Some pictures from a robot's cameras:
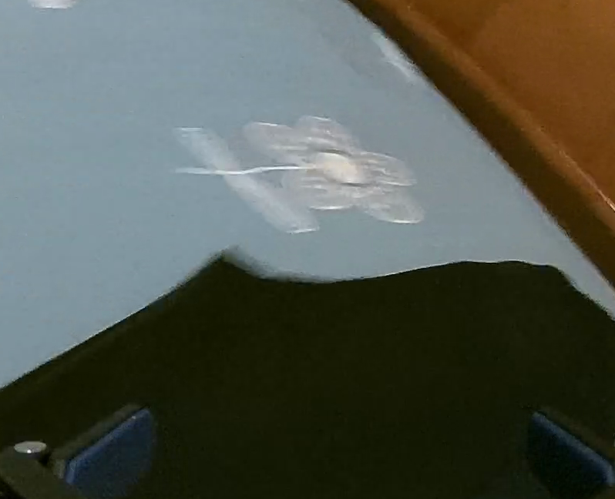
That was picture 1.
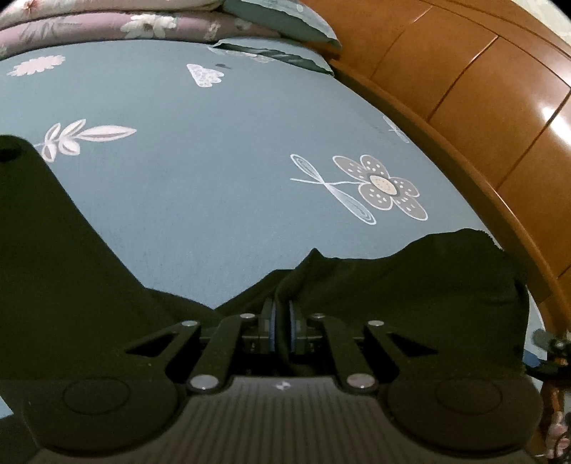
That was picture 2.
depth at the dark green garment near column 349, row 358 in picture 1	13.4 inches
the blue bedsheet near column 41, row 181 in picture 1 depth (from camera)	13.4 inches
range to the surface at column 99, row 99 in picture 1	16.6 inches
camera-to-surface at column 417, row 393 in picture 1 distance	13.7 inches
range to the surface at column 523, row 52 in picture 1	27.9 inches
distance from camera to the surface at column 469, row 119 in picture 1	30.0 inches
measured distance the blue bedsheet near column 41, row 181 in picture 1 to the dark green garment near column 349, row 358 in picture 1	8.9 inches
